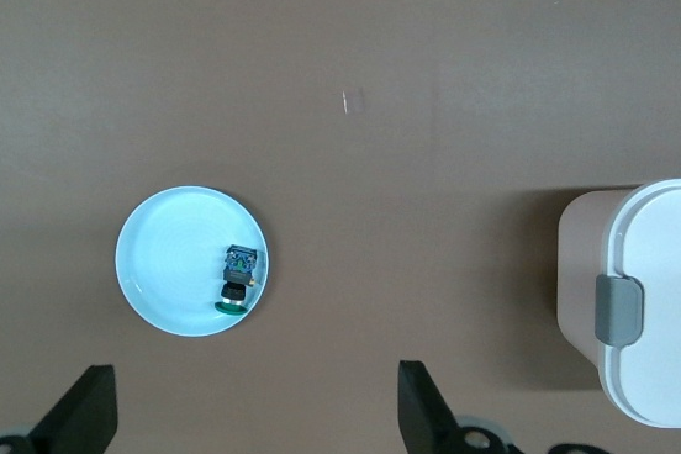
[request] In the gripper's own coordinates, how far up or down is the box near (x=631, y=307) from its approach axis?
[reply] 69mm down
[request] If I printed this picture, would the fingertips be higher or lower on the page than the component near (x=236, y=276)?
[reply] lower
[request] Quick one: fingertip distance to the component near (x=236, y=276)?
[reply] 405mm
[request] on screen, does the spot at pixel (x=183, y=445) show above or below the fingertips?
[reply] below
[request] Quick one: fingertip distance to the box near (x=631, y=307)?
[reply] 422mm
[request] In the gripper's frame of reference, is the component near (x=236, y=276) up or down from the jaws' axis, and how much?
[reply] 75mm down
